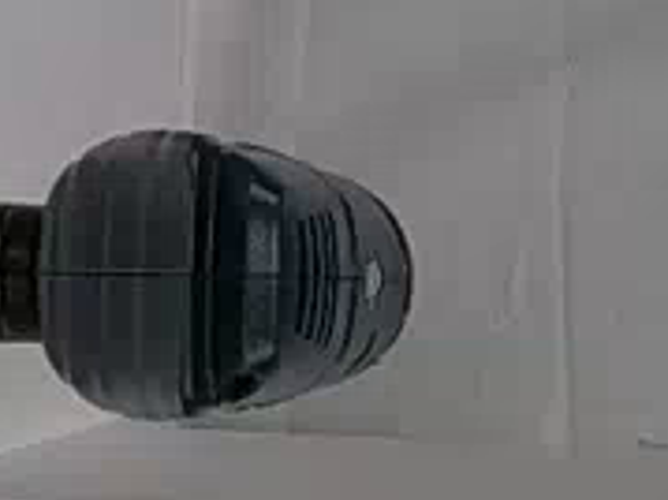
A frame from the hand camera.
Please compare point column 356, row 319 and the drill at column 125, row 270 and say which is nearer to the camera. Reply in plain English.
The drill at column 125, row 270 is in front.
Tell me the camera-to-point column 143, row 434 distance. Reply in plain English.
Roughly 0.502 metres.
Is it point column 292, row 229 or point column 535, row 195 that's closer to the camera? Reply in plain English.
Point column 292, row 229 is nearer the lens.
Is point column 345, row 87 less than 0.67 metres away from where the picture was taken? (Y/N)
N
